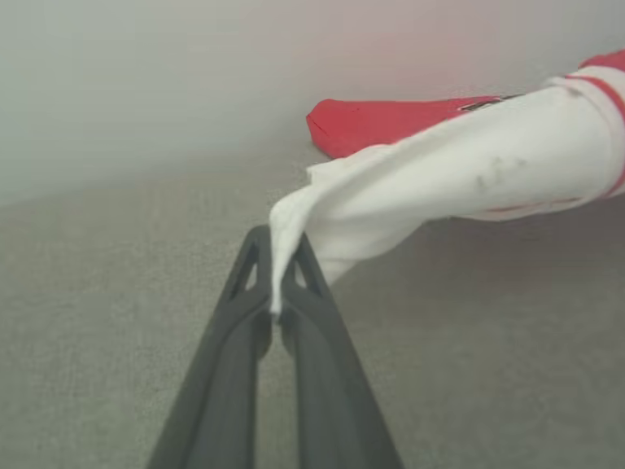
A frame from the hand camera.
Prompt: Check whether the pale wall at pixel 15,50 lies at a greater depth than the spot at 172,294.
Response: Yes.

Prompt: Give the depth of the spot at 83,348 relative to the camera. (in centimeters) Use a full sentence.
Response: The z-distance from the camera to the spot at 83,348 is 20.9 centimeters.

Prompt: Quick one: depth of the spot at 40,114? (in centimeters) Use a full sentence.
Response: The spot at 40,114 is at a depth of 41.5 centimeters.

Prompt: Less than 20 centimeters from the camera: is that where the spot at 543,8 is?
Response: No.

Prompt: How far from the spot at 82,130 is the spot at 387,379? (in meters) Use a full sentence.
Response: The straight-line distance between the spot at 387,379 and the spot at 82,130 is 0.432 meters.

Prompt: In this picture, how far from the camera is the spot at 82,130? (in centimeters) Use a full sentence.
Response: From the lens, the spot at 82,130 is about 43.7 centimeters away.

